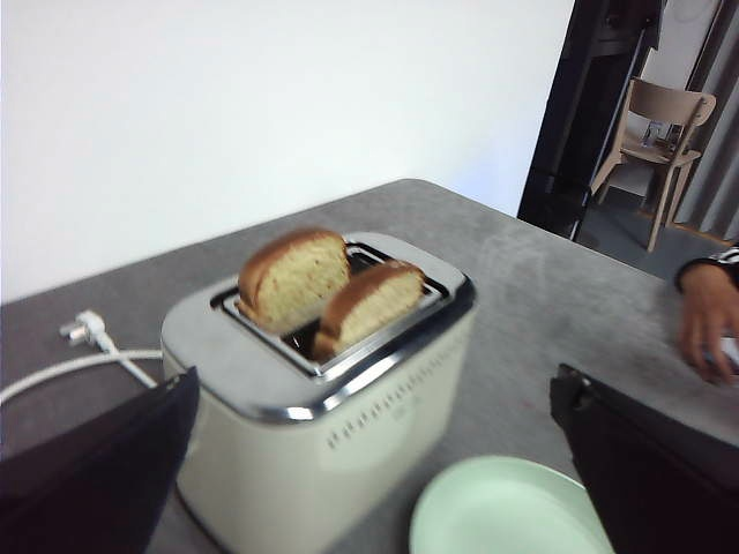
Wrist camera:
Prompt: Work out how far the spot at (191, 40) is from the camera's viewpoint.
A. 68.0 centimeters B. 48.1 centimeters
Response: A

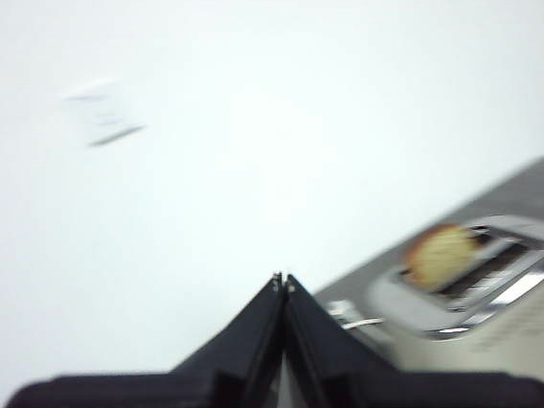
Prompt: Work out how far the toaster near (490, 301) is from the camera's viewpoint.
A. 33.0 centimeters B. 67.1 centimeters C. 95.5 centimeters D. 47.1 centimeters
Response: D

